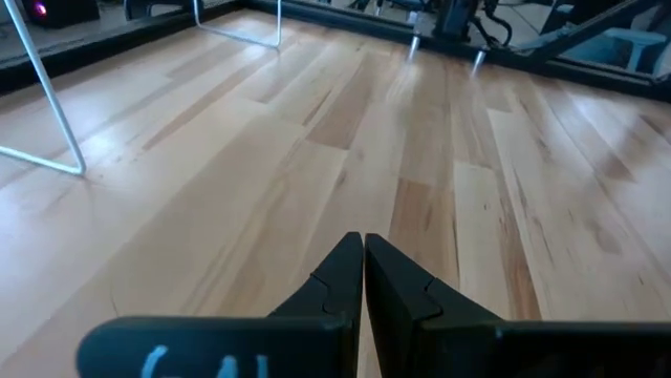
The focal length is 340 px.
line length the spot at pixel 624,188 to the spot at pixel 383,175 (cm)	23.3
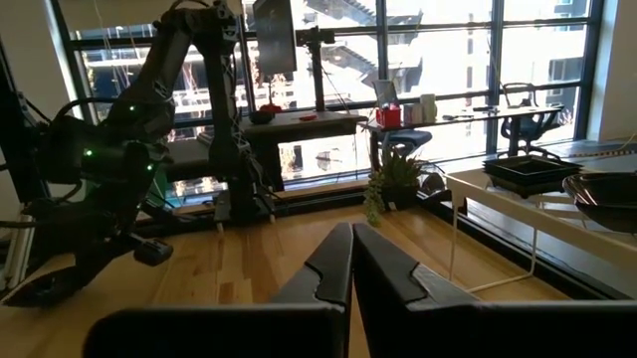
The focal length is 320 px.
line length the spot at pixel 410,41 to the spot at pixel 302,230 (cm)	337.0
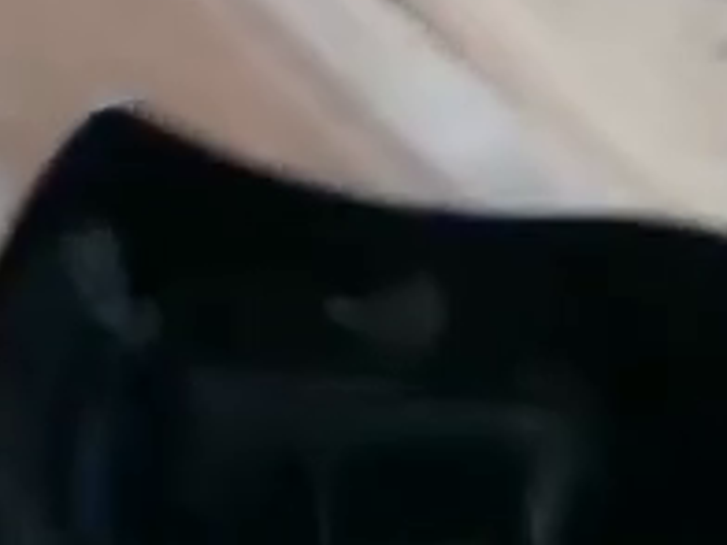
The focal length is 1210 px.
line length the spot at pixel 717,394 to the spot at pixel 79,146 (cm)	7.6
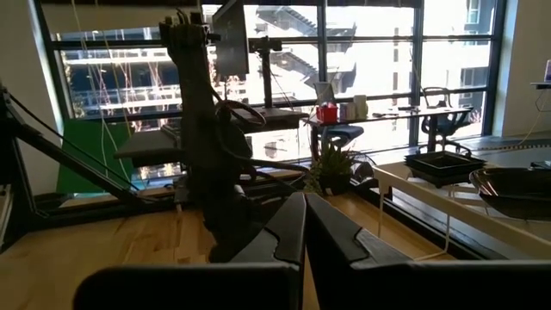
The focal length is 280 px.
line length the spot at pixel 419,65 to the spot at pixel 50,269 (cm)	430.1
